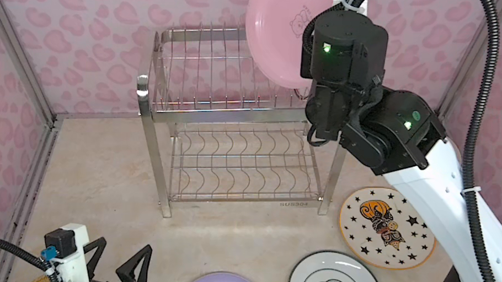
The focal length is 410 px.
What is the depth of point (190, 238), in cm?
97.8
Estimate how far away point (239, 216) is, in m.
1.009
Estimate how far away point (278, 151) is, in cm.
109.2
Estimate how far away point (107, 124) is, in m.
1.215
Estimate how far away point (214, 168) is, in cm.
105.5
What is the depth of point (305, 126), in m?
1.134
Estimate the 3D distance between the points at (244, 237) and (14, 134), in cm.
66.6
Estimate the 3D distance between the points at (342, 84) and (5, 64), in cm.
93.3
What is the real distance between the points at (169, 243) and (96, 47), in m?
0.547
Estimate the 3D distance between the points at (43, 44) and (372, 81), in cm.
93.0
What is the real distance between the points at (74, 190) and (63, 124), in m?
0.253
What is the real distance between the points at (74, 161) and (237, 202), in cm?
46.5
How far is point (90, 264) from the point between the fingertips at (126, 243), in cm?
6.6
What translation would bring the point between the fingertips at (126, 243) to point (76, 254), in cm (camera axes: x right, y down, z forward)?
-3.9, -1.0, -10.8
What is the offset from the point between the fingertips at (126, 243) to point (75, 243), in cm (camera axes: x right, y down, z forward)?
-4.2, -2.4, -10.7
